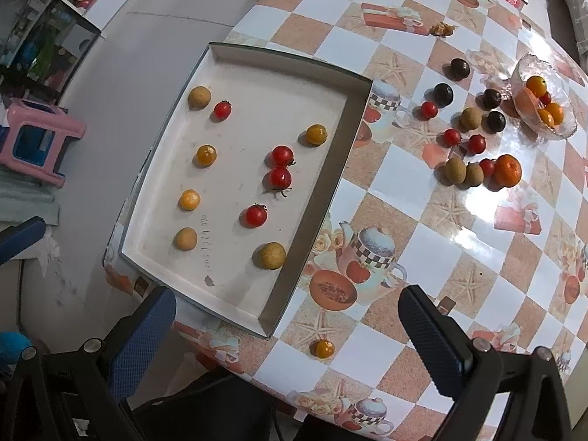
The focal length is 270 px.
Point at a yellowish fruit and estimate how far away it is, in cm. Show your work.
Pixel: (272, 256)
Edge pixels: (273, 242), (273, 269)
Size in the image = 269 - 242 = 27 px
Physical size ≈ 2.7 cm
Depth = focal length * physical size / size in the image = 270 * 2.7 / 27 = 27.0 cm
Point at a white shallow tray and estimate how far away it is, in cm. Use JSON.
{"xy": [279, 94], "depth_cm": 29.4}
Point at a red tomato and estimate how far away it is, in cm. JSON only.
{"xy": [255, 215], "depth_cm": 26.8}
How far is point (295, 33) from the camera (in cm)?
30.0
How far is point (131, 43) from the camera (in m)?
1.036
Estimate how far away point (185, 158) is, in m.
0.306
